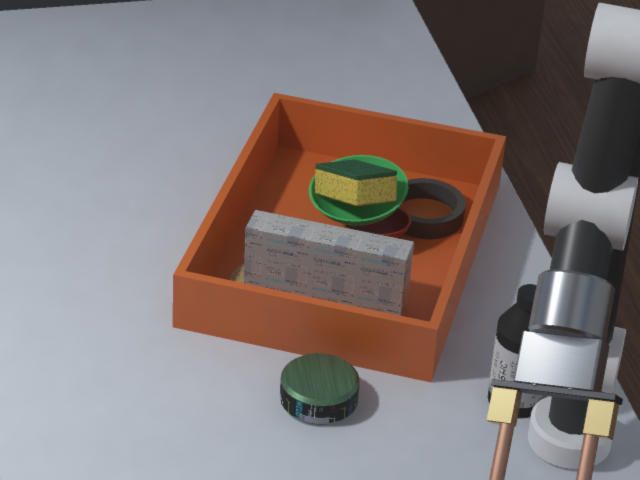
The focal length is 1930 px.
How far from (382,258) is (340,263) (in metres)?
0.051

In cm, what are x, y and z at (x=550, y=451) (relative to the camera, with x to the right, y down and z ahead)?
(24.1, 22.1, 202.0)

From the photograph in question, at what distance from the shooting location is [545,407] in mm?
2053

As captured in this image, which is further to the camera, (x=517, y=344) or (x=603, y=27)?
(x=517, y=344)

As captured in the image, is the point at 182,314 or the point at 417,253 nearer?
the point at 182,314

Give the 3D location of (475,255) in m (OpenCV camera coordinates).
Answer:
(0.187, 0.019, 2.321)

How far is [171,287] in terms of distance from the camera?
88.27 inches

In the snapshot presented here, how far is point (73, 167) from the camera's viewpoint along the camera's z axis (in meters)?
2.428

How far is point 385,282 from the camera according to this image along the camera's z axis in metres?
2.171

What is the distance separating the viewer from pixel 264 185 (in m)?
2.412

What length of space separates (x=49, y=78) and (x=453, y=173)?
569 millimetres

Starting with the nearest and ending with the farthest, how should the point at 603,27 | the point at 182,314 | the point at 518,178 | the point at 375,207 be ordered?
the point at 603,27 < the point at 182,314 < the point at 375,207 < the point at 518,178

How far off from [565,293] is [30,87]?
1080 millimetres

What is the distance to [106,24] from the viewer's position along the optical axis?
271.4 centimetres

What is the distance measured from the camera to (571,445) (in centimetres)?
200.9

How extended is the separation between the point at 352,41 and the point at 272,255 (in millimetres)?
606

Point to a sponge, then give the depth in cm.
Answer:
(356,182), 222.8 cm

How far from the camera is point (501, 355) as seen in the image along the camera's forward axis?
2054 mm
